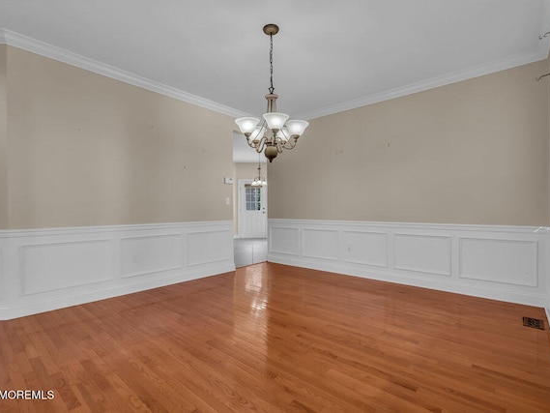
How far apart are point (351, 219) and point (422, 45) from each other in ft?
8.76

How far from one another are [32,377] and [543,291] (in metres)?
4.88

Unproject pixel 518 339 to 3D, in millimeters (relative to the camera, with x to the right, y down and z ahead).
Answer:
(2115, 1151, 2644)

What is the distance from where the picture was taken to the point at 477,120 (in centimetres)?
385

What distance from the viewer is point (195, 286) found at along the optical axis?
4.26m

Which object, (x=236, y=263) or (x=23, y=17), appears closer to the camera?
(x=23, y=17)

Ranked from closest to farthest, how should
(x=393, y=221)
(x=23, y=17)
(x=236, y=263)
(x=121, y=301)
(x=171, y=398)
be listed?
(x=171, y=398) → (x=23, y=17) → (x=121, y=301) → (x=393, y=221) → (x=236, y=263)

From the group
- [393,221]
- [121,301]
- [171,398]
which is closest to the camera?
[171,398]

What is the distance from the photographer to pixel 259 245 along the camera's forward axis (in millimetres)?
8655

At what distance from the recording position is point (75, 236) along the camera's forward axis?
347 centimetres

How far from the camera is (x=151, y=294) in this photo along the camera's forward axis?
389 centimetres

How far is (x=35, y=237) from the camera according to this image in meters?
3.16

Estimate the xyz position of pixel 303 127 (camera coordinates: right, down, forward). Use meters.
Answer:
(0.27, -0.77, 2.92)

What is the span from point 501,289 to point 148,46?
499cm

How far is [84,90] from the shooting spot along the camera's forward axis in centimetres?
357

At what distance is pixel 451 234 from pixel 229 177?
3568 mm

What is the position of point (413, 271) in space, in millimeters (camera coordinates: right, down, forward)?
(1999, 938, 4368)

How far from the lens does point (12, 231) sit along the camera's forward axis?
301 centimetres

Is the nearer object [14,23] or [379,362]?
[379,362]

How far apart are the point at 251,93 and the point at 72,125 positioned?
8.06 feet

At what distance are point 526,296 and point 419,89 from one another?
2939 mm

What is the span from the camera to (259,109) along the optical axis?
5.38 meters

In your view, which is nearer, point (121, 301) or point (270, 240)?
point (121, 301)
